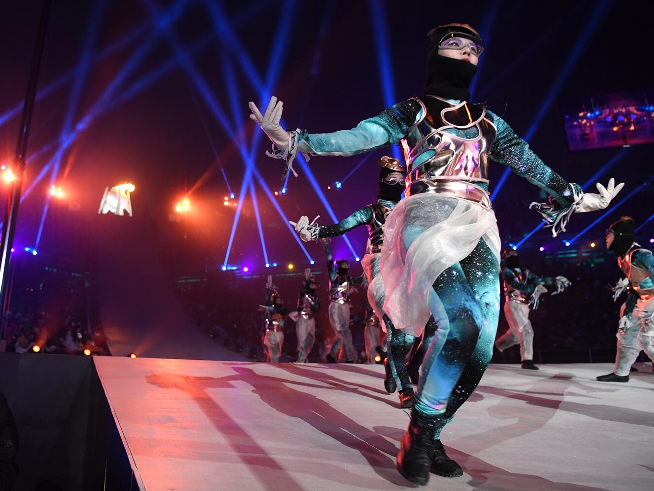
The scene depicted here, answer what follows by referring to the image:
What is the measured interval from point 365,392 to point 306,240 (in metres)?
1.59

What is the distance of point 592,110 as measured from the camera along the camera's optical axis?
20869 mm

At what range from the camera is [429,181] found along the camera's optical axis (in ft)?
8.29

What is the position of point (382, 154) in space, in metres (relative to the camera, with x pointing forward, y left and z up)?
(21.56, -2.48, 4.08)

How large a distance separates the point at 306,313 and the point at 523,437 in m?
8.46

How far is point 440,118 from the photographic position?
2621 mm

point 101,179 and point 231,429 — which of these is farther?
point 101,179

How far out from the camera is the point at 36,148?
1656 centimetres

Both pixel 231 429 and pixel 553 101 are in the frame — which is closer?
pixel 231 429

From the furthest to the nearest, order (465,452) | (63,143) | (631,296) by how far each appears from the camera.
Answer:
1. (63,143)
2. (631,296)
3. (465,452)

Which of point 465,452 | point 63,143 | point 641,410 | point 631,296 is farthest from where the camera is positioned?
point 63,143

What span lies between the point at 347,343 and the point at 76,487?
23.6 feet

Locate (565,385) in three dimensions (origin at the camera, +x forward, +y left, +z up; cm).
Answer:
(547, -268, -158)

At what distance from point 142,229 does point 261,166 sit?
8.14 meters

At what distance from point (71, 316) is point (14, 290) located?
268 centimetres

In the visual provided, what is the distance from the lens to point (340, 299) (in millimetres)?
10074

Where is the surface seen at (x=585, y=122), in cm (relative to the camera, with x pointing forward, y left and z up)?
(2081, -1105, 528)

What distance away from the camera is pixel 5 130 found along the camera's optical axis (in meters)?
14.9

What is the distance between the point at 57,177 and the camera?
1965cm

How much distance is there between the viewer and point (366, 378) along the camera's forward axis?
572 centimetres

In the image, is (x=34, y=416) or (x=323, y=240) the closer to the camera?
(x=34, y=416)

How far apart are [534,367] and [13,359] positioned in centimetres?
705

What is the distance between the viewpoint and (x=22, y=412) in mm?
4334
